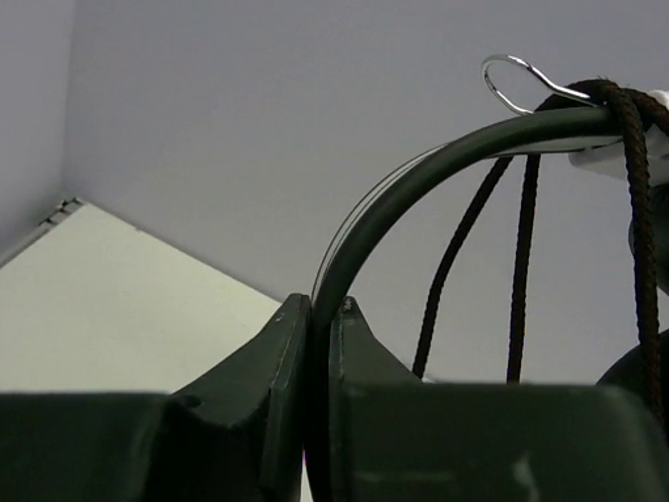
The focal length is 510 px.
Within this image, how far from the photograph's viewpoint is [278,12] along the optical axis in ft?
1.817

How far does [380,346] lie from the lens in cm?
10.2

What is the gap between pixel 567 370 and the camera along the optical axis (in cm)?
72.5

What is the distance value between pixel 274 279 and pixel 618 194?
1.577 feet

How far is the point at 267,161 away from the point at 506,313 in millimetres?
382

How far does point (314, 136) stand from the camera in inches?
24.78

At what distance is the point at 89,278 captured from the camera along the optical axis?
0.703 metres

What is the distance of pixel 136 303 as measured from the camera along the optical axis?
0.706 meters

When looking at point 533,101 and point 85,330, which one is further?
point 85,330

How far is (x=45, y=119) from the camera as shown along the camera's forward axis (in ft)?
2.183

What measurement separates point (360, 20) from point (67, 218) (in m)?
0.520

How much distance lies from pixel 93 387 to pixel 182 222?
0.276 metres

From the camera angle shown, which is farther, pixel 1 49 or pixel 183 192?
pixel 183 192

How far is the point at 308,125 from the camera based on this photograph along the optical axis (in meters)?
0.622

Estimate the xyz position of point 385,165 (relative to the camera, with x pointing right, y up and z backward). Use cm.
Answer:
(6.2, 10.4, -62.5)

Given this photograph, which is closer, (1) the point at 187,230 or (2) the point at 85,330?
(2) the point at 85,330

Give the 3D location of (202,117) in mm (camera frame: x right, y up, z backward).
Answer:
(-171, 172, -661)

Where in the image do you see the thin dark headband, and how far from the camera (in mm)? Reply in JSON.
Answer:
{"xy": [443, 157], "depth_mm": 121}
